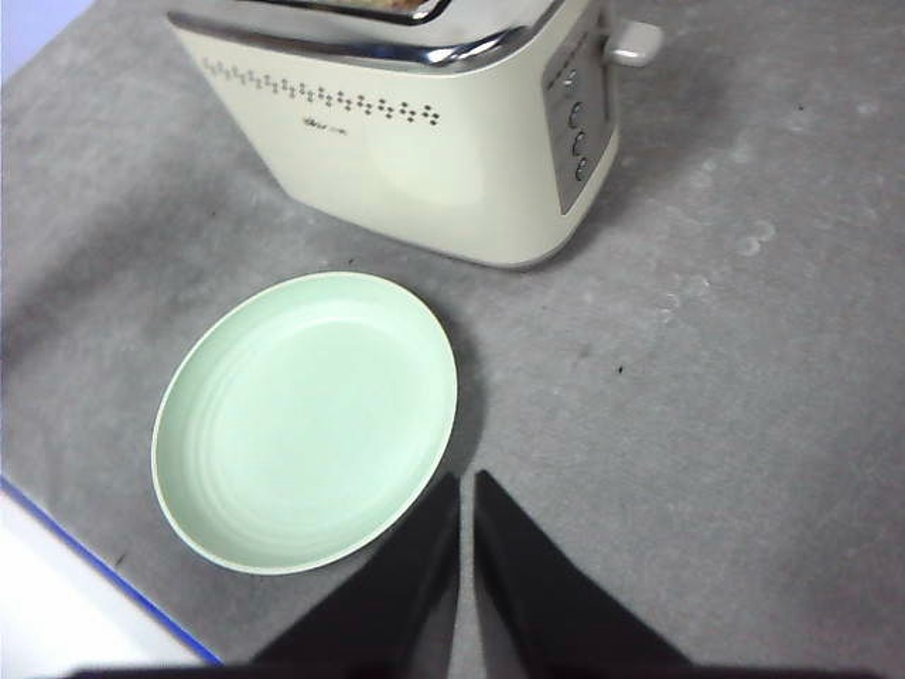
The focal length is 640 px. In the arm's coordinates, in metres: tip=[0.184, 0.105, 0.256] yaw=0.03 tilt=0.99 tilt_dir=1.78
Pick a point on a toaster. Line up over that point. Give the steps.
Toaster: at (447, 126)
Going straight down, the gripper lands at: (589, 662)
Gap right in the picture ≈ -0.032 m
Gap up in the picture ≈ 0.225 m
Picture right, in the arm's axes = (cos(yaw), sin(yaw)) = (cos(0.03), sin(0.03)) = (1.000, 0.030)
Picture up, in the arm's axes = (-sin(yaw), cos(yaw)) = (-0.030, 1.000)
Move = gap right · picture right + gap up · picture up = -0.032 · (1.000, 0.030) + 0.225 · (-0.030, 1.000) = (-0.039, 0.224) m
Goal = tip + move = (0.184, 0.105) + (-0.039, 0.224) = (0.145, 0.329) m
Length of the move = √((-0.039)² + 0.224²) = 0.227 m
Already lined up (within 0.02 m)? 0.227 ≥ 0.02, so no
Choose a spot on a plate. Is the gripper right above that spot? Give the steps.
Plate: at (303, 427)
Going straight down, the gripper lands at: (589, 662)
Gap right in the picture ≈ -0.166 m
Gap up in the picture ≈ 0.137 m
Picture right, in the arm's axes = (cos(yaw), sin(yaw)) = (cos(0.03), sin(0.03)) = (1.000, 0.030)
Picture up, in the arm's axes = (-sin(yaw), cos(yaw)) = (-0.030, 1.000)
Move = gap right · picture right + gap up · picture up = -0.166 · (1.000, 0.030) + 0.137 · (-0.030, 1.000) = (-0.170, 0.132) m
Goal = tip + move = (0.184, 0.105) + (-0.170, 0.132) = (0.014, 0.237) m
Length of the move = √((-0.170)² + 0.132²) = 0.215 m
Lined up (within 0.02 m)? 0.215 ≥ 0.02, so no
